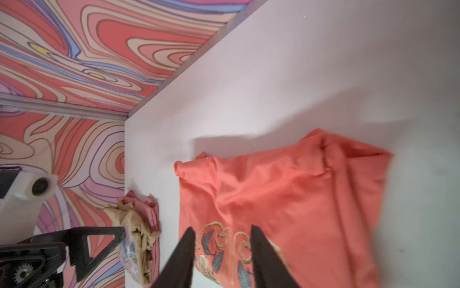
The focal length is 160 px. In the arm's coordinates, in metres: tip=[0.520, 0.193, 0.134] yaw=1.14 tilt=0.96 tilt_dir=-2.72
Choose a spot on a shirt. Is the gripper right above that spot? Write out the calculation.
Shirt: pixel (286, 199)
Spot straight below the gripper: (290, 204)
Gap right in the image ≈ -0.004 m
Gap up in the image ≈ 0.004 m
Image right, in the arm's axes = (cos(yaw), sin(yaw)) = (cos(1.14), sin(1.14)) = (0.418, 0.909)
Image up, in the arm's axes = (-sin(yaw), cos(yaw)) = (-0.909, 0.418)
Move = gap right · image right + gap up · image up = -0.004 · (0.418, 0.909) + 0.004 · (-0.909, 0.418) = (-0.005, -0.002) m
New position = tip + move = (0.520, 0.193) + (-0.005, -0.002) = (0.515, 0.191) m
Distance to move = √((-0.005)² + (-0.002)²) = 0.005 m
Lined up (within 0.02 m)? 0.005 < 0.02, so yes
